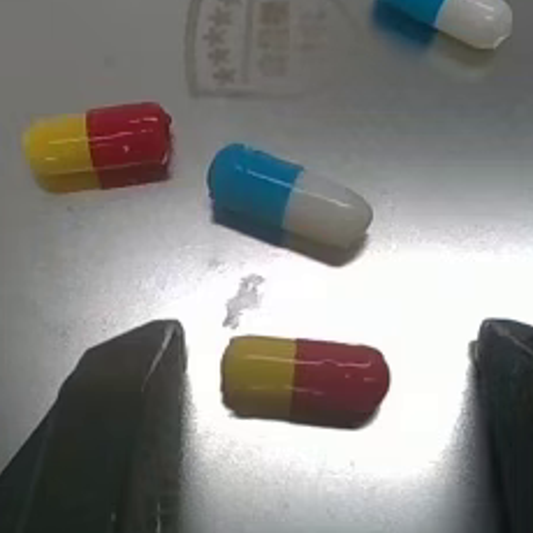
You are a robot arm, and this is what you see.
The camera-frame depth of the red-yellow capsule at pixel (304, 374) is 9.8 cm.
